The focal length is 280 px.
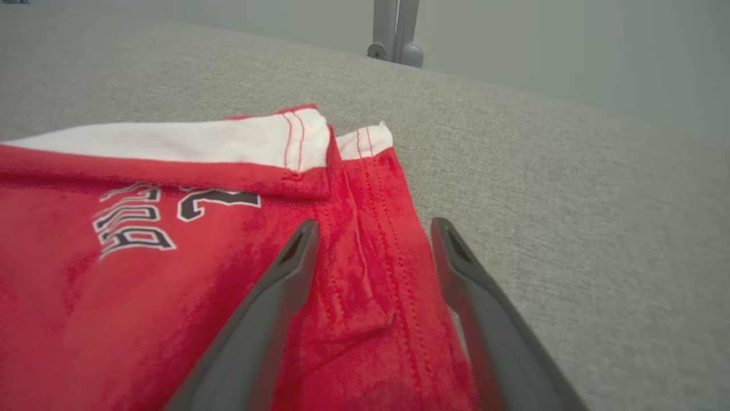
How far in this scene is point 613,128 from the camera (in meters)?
0.168

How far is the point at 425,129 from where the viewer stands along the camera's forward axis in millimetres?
157

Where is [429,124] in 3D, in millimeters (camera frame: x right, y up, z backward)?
(37, 45, -160)

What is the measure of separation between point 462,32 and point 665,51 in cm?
25.4

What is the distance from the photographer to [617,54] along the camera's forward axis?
1.151 feet

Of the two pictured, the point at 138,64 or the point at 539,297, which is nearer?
the point at 539,297

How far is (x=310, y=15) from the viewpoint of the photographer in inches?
18.73

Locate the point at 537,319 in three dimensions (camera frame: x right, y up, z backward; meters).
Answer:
(0.063, -0.042, -0.100)

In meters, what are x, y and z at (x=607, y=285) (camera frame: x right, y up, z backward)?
(0.097, -0.033, -0.109)

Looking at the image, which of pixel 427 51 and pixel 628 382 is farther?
pixel 427 51

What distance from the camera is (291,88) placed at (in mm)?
179

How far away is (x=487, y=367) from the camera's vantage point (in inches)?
2.43

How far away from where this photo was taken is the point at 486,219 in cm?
12.3

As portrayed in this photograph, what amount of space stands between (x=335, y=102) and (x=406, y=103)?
1.72 inches

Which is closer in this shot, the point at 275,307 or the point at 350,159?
the point at 275,307

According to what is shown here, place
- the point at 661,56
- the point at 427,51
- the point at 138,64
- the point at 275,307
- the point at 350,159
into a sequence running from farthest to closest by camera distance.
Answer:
the point at 427,51 > the point at 661,56 > the point at 138,64 > the point at 350,159 > the point at 275,307

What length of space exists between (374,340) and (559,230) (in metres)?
0.094

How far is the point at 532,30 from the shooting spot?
37.7cm

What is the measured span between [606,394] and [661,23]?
44.4 cm

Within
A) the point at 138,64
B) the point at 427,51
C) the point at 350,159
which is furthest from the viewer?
the point at 427,51

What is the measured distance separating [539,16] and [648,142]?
29.7 cm

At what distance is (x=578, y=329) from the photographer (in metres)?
0.098
